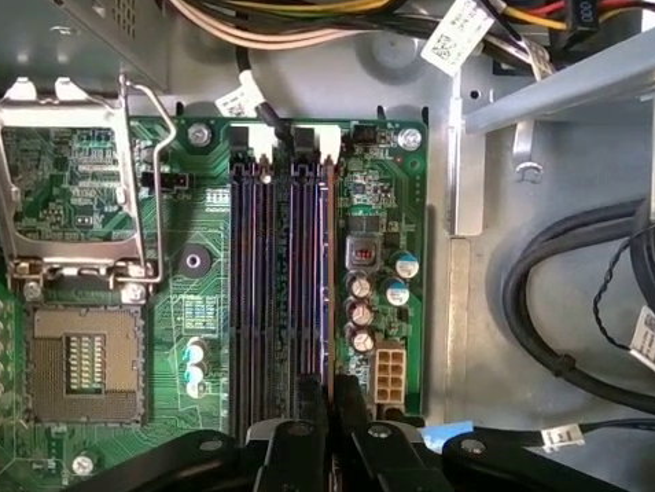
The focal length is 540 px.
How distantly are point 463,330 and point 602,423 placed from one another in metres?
0.06

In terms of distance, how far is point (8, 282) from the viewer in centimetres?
17.8

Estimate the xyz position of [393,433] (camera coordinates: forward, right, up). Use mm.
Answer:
(120, 14, -41)

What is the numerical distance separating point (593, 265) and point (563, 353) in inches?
1.40

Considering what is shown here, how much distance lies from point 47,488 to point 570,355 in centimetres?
20.0

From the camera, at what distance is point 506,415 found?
0.21 metres

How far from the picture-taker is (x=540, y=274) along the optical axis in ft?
0.70

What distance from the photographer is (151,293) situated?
0.18m

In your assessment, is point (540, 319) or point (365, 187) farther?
point (540, 319)

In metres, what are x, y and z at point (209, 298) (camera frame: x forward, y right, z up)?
(0.189, -0.041, -0.018)

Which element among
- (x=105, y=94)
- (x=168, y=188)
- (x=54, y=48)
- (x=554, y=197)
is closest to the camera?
(x=54, y=48)

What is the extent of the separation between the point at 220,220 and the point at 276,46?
0.06m

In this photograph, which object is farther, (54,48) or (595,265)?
(595,265)

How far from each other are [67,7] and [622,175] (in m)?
0.19

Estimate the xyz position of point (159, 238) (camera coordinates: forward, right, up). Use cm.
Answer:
(17.9, -5.6, 0.3)

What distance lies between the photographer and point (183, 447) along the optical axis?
0.331ft

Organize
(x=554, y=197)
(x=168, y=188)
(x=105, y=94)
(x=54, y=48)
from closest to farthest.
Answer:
(x=54, y=48) < (x=105, y=94) < (x=168, y=188) < (x=554, y=197)

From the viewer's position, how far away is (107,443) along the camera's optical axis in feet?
0.62

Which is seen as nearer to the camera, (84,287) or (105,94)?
(105,94)

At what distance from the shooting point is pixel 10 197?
0.552 feet

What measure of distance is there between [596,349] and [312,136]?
0.14 metres

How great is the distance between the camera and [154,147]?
0.17 meters

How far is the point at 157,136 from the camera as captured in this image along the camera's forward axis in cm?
18.0
